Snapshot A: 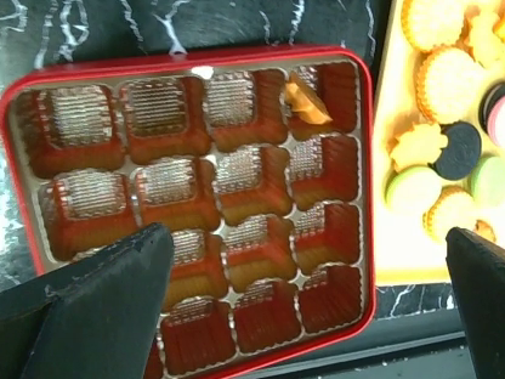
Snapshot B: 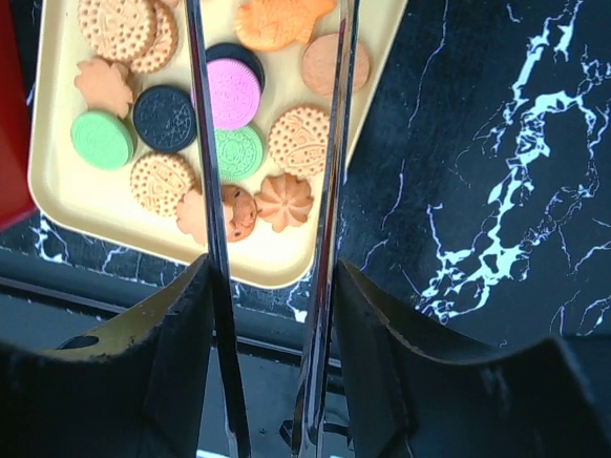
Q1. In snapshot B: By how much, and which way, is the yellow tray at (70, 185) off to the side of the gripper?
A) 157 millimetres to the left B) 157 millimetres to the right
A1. A) 157 millimetres to the left

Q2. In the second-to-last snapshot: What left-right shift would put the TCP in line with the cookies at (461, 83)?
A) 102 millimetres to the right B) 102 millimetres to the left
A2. A) 102 millimetres to the right

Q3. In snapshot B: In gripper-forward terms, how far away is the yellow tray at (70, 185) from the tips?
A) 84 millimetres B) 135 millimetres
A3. B) 135 millimetres

